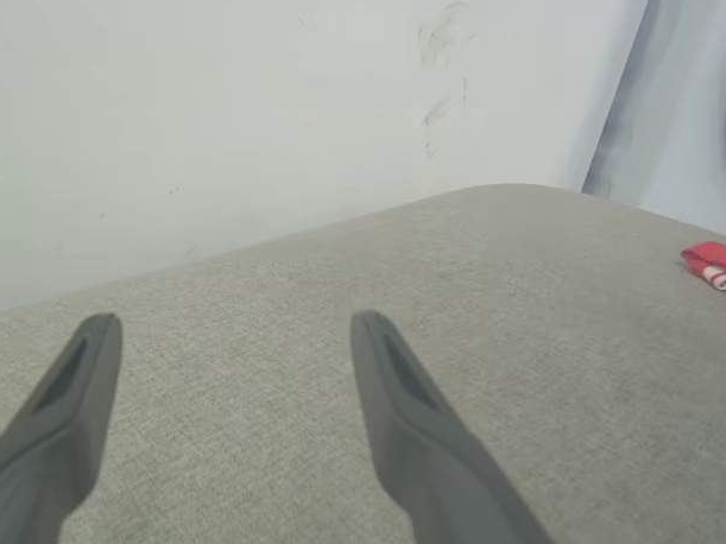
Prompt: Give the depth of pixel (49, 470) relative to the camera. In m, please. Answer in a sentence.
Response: Measured from the camera, pixel (49, 470) is 0.067 meters away.

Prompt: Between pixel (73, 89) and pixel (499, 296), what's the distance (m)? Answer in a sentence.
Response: Measured point to point, pixel (73, 89) and pixel (499, 296) are 0.332 meters apart.

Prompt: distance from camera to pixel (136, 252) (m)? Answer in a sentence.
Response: The distance between the lens and pixel (136, 252) is 0.503 meters.

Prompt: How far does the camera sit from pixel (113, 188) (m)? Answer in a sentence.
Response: The camera depth at pixel (113, 188) is 0.463 meters.

